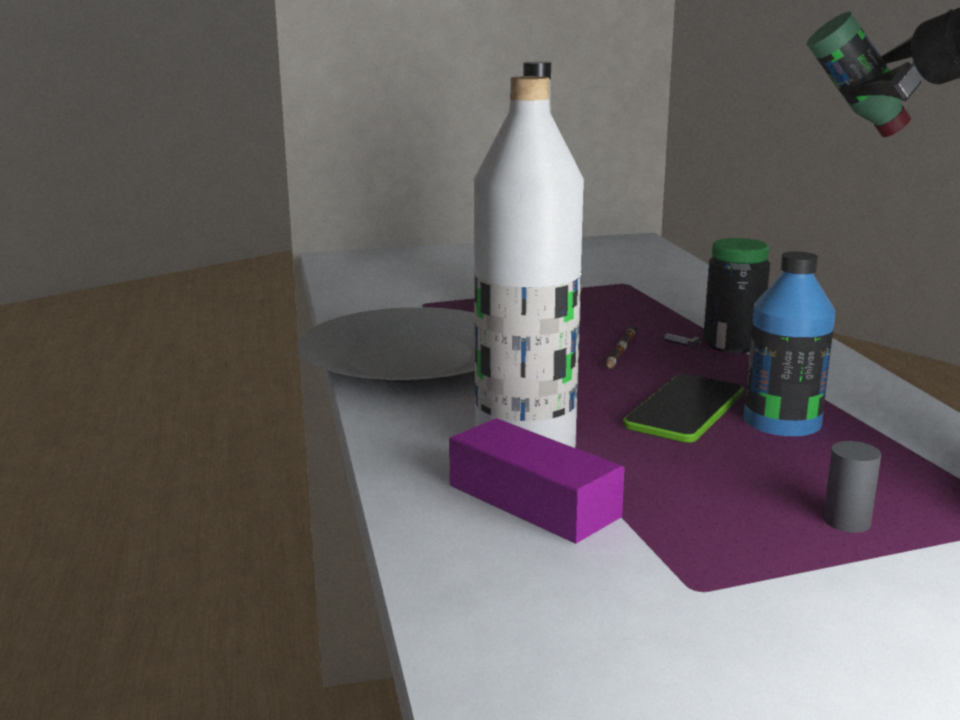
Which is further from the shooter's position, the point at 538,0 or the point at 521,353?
the point at 538,0

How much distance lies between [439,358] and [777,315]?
1.208 ft

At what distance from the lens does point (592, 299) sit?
130.6cm

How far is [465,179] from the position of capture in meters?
1.557

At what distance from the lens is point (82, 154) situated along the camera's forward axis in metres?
4.043

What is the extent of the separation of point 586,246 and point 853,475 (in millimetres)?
879

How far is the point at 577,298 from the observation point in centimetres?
83.5

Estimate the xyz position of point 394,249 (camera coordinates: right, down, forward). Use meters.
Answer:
(-0.130, -0.169, 1.557)

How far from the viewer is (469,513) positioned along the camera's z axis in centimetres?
78.1

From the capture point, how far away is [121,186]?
4.179m

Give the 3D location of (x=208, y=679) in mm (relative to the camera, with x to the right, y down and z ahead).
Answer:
(-487, 573, 1832)

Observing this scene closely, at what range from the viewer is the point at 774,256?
3.743m

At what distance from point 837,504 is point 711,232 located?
3299 mm

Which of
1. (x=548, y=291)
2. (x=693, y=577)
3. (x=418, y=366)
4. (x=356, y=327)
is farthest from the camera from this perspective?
(x=356, y=327)

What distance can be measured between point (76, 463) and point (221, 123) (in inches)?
85.00

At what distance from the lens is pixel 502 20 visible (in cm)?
149.0

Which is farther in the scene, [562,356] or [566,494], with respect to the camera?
[562,356]
